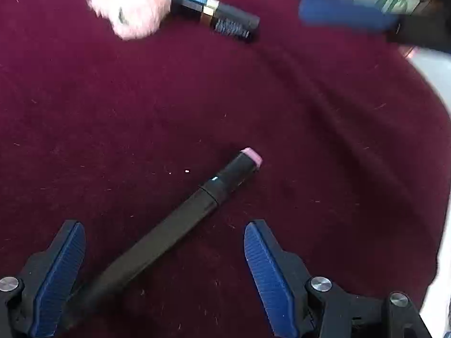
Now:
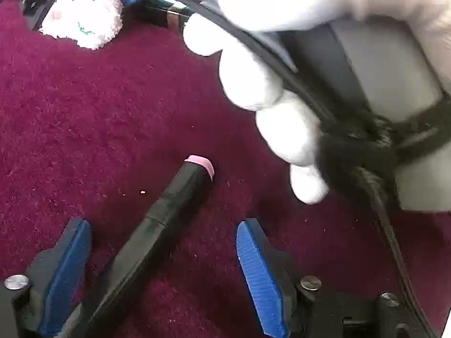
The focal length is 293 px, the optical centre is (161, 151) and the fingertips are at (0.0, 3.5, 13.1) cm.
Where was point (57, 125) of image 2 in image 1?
[100, 107]
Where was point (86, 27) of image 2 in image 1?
[125, 17]
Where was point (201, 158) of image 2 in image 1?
[247, 148]
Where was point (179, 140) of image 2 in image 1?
[227, 129]
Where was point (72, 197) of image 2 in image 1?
[122, 174]
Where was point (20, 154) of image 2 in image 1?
[64, 132]
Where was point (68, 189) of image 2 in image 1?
[117, 166]
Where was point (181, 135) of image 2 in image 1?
[226, 123]
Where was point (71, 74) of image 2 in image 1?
[111, 60]
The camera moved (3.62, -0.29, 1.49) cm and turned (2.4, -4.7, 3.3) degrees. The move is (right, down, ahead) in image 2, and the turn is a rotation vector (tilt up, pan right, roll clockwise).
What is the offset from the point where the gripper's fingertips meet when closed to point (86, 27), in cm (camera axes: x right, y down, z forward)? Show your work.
Match in image 1: (125, 17)
Lens distortion: too large to triangulate
Estimated depth ≈ 17.6 cm
Right of the camera ≈ -5.0 cm
Down from the camera ≈ -8.2 cm
Offset = (right, down, depth) − fingertips = (-5.0, -8.2, 17.6) − (0.0, 3.5, 13.1) = (-5.0, -11.7, 4.5) cm
Would the fingertips close on that exact spot? no
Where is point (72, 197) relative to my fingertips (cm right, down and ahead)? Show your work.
Match in image 1: (122, 174)
Lens distortion: small
Without the rotation = (122, 174) rotated by (-2.4, 4.7, -3.3) degrees = (148, 188)
Shift in x = 148 − 72 = 76 px
Pixels from centre = 148 − 161 = -13 px
Depth = (focal length × move right − pixels from centre × move ahead) / shift = (293 × 3.62 − (-13) × 1.49) / 76 = (1060.66 − (-19.37)) / 76 = 1080.03 / 76 = 14.2 cm
Right of the camera ≈ -4.5 cm
Down from the camera ≈ 2.3 cm
Offset = (right, down, depth) − fingertips = (-4.5, 2.3, 14.2) − (0.0, 3.5, 13.1) = (-4.5, -1.2, 1.1) cm
Would the fingertips close on that exact spot? maybe
